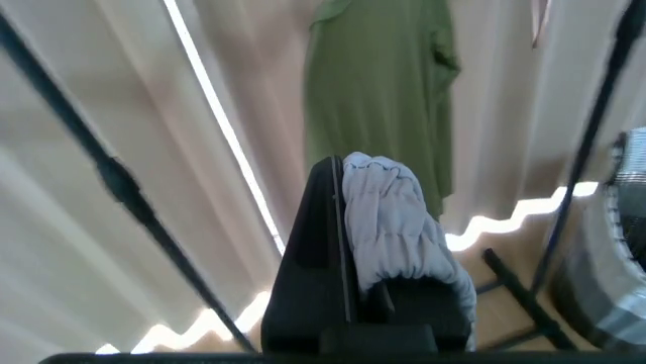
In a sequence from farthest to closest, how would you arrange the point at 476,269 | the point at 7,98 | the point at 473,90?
the point at 476,269, the point at 473,90, the point at 7,98

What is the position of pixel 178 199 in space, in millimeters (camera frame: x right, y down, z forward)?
(-313, 35, 710)

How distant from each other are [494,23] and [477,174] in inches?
15.35

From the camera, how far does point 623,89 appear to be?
0.841 metres

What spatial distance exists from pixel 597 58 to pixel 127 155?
104.8cm

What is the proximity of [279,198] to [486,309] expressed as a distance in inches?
26.04

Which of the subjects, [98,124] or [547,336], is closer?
[98,124]

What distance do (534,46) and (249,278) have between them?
0.898 m

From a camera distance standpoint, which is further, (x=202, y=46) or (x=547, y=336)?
(x=547, y=336)

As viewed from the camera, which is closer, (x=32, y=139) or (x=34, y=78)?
(x=34, y=78)

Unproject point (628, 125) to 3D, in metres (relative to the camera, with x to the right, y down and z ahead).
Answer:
(0.864, -0.163, 0.916)

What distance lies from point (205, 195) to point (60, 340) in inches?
26.36

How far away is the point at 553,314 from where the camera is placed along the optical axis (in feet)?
2.860

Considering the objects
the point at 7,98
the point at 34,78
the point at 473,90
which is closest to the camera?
the point at 34,78

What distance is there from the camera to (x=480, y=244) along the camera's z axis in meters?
1.052

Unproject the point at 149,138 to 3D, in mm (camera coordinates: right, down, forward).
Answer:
(-323, -86, 611)

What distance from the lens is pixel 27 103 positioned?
0.532 m

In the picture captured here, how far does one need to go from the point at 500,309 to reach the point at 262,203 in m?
0.717

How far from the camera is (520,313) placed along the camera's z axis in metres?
0.888

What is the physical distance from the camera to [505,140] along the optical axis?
2.750 ft

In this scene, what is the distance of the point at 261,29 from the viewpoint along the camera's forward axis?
0.540 m

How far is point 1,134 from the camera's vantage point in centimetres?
54.5

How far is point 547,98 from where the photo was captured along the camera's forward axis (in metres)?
0.786
